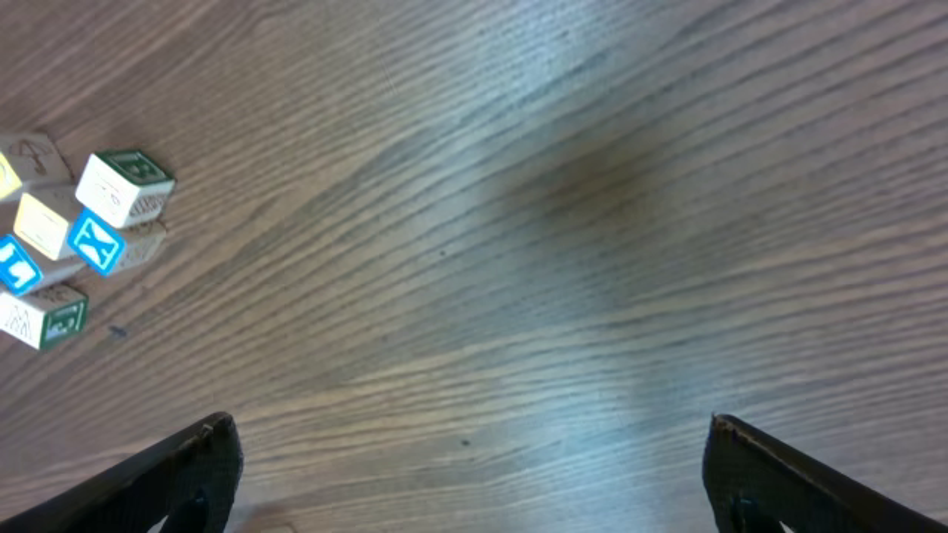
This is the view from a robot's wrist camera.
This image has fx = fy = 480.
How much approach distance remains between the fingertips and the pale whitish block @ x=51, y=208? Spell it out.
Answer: eighteen centimetres
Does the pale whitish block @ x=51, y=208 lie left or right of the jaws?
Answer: left
